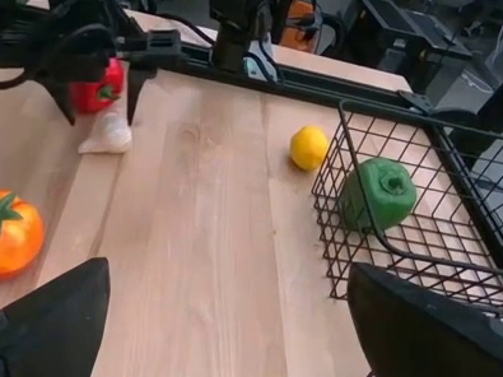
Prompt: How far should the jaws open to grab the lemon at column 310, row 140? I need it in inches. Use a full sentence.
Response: Edge to edge, the lemon at column 310, row 140 spans 2.1 inches.

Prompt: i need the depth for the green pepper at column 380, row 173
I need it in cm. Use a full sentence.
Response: The depth of the green pepper at column 380, row 173 is 47.1 centimetres.

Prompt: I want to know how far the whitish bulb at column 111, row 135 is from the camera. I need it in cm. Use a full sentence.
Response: The whitish bulb at column 111, row 135 has a depth from the camera of 49.8 centimetres.

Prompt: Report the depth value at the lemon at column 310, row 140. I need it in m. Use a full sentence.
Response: The lemon at column 310, row 140 lies at roughly 0.545 metres from the camera.

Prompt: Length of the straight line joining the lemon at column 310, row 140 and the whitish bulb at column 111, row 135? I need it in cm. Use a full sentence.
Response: The distance from the lemon at column 310, row 140 to the whitish bulb at column 111, row 135 is 25.8 centimetres.

